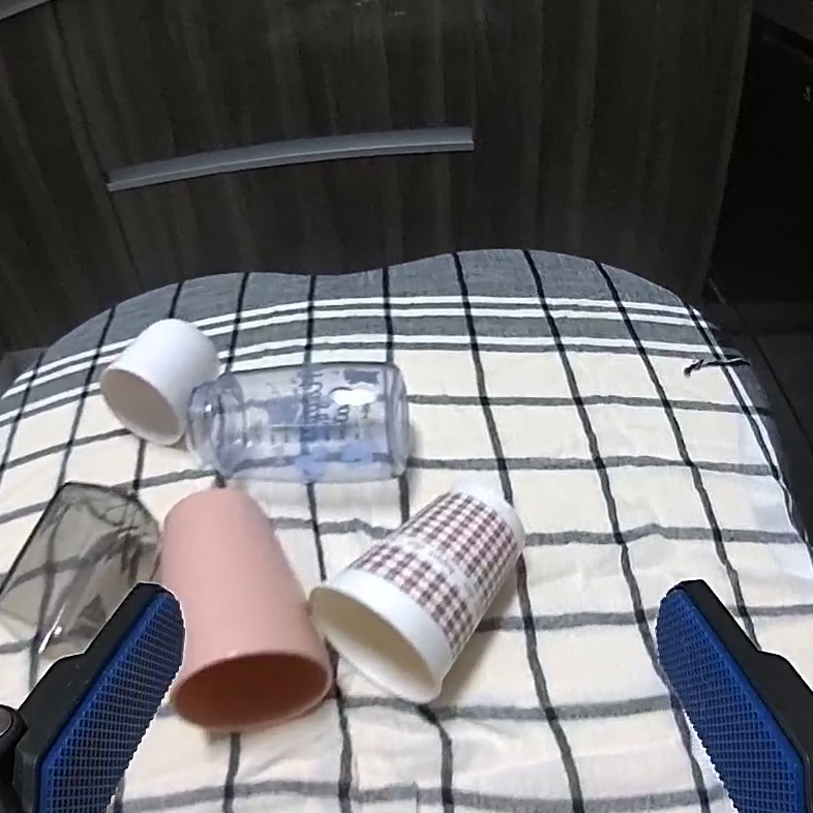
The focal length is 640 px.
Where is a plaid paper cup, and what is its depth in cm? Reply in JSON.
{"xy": [424, 593], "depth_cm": 26.2}
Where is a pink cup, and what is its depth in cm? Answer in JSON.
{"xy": [239, 613], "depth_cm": 25.4}
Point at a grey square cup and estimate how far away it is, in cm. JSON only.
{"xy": [79, 567], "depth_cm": 29.7}
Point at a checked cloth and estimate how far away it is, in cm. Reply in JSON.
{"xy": [595, 531], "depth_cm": 35.0}
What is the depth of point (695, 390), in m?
0.42
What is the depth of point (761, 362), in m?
0.86
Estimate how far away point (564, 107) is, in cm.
85.6
